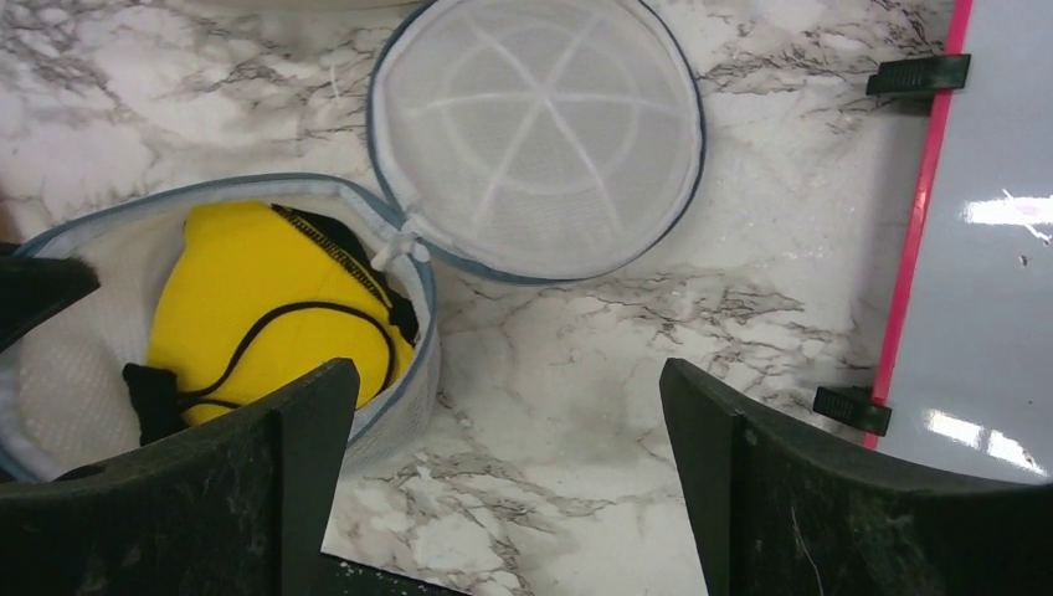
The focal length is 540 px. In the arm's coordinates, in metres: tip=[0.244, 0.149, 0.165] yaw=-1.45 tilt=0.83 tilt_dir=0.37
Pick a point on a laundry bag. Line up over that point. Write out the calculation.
Laundry bag: pixel (528, 204)
Going straight down, the gripper lands at: (587, 313)
Error right in the image ≈ -0.020 m
Error up in the image ≈ 0.055 m
Image right, in the arm's axes = (cos(yaw), sin(yaw)) = (cos(-1.45), sin(-1.45)) = (0.121, -0.993)
Image up, in the arm's axes = (-sin(yaw), cos(yaw)) = (0.993, 0.121)
Move = error right * image right + error up * image up = -0.020 * (0.121, -0.993) + 0.055 * (0.993, 0.121) = (0.052, 0.027) m
Goal = tip + move = (0.244, 0.149) + (0.052, 0.027) = (0.296, 0.176) m
Distance to move = sqrt(0.052^2 + 0.027^2) = 0.059 m
Lined up to begin with (within 0.02 m)? 0.059 >= 0.02, so no
